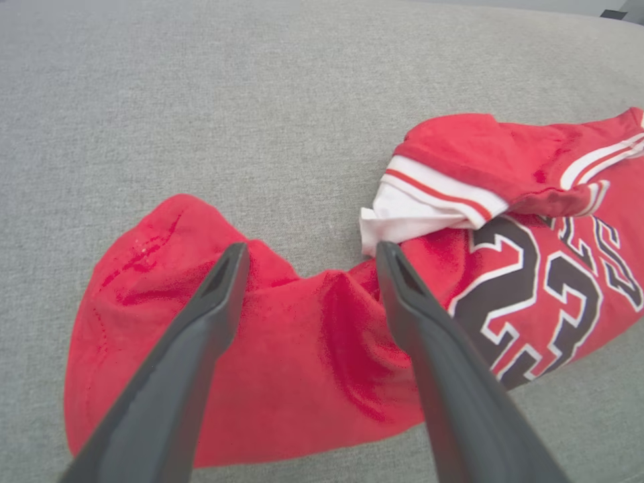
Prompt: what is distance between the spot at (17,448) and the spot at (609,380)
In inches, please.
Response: 12.0 inches.

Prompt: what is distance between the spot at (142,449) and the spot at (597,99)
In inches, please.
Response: 16.7 inches.

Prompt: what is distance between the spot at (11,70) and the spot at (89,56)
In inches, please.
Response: 2.3 inches.

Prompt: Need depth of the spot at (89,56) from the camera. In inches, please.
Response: 9.5 inches.

